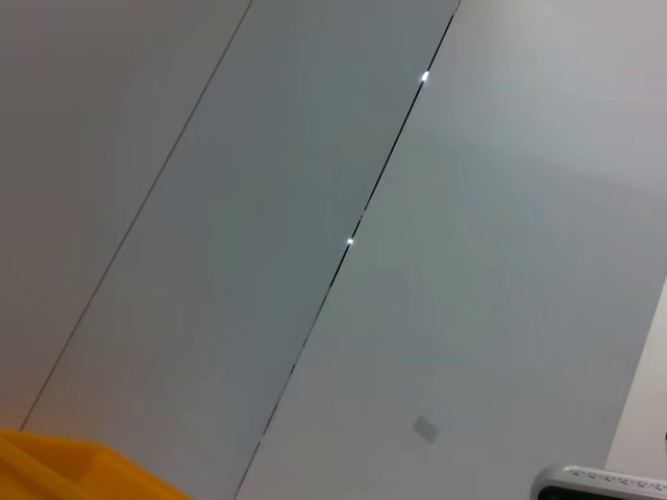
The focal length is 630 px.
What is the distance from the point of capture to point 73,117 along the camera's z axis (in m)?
0.451

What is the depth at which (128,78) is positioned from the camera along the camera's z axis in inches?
19.02

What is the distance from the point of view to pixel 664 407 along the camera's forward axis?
221.3 cm

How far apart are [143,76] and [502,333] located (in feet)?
1.759

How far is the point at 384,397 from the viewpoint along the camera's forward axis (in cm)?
82.6

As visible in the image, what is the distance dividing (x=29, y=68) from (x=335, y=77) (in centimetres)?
39.5

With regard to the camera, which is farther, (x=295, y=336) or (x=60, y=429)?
(x=295, y=336)

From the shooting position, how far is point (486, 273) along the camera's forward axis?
0.837 meters

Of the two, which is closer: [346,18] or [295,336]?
[346,18]

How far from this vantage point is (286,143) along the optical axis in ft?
2.267

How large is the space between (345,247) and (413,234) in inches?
3.81

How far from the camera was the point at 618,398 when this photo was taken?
745 millimetres

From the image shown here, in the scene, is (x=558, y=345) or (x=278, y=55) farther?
(x=558, y=345)

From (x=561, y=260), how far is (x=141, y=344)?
52.6 cm

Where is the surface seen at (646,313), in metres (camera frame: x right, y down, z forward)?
(0.382, 0.073, 0.765)

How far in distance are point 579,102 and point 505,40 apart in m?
0.150

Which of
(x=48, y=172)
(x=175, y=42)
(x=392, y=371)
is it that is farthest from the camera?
(x=392, y=371)

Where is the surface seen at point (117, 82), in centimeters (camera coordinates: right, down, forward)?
(-15.5, -12.6, 47.5)

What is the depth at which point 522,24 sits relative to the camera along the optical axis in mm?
942

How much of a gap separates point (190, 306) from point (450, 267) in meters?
0.377

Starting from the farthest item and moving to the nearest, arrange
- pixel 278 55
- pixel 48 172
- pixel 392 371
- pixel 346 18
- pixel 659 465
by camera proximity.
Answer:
pixel 659 465 > pixel 392 371 > pixel 346 18 > pixel 278 55 > pixel 48 172

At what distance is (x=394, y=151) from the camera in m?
0.933

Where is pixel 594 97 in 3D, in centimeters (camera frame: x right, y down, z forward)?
(36.5, -21.1, 87.2)
